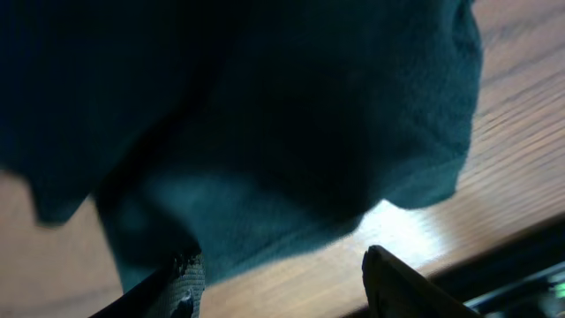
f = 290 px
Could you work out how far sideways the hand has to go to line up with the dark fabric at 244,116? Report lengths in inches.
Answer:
0.5in to the left, roughly.
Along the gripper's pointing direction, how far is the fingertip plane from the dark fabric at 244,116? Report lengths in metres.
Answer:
About 0.015m.
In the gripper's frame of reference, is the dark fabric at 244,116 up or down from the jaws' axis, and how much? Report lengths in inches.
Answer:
Shift 1.8in up.
